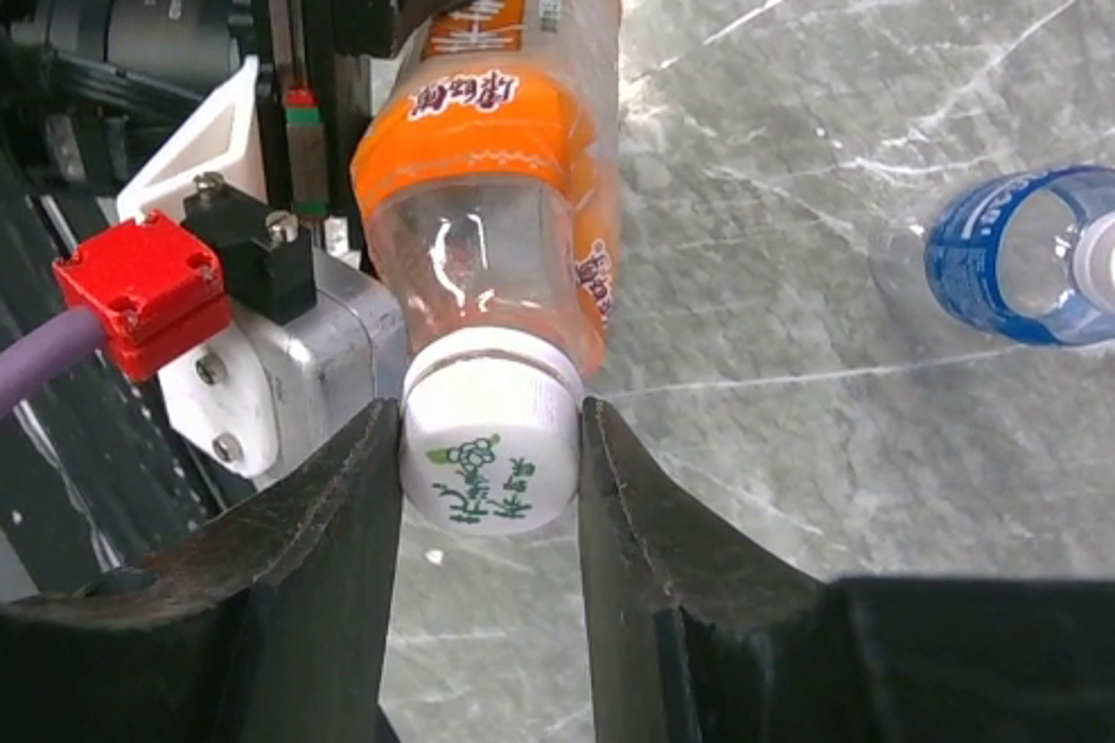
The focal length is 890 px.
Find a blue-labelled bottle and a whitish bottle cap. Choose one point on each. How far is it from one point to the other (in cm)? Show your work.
Blue-labelled bottle: at (1048, 258), depth ~ 28.4 cm
Whitish bottle cap: at (490, 394), depth ~ 13.7 cm
Offset across the image ~ 17.7 cm
Depth offset = 28.4 - 13.7 = 14.7 cm
Distance = sqrt(offset across the image**2 + depth offset**2) = sqrt(17.7**2 + 14.7**2) = 23.0 cm
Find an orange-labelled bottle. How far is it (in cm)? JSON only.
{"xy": [486, 168], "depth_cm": 16.1}
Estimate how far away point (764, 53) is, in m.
0.45
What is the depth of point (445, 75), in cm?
17.6
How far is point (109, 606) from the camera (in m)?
0.06
